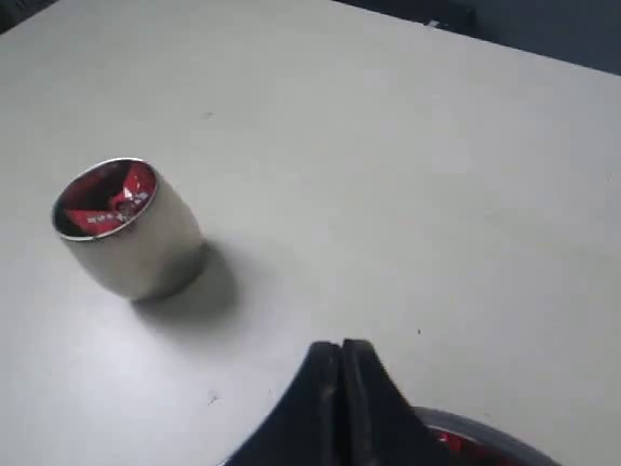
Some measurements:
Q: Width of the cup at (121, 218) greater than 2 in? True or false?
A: True
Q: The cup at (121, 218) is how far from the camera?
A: 30.8 cm
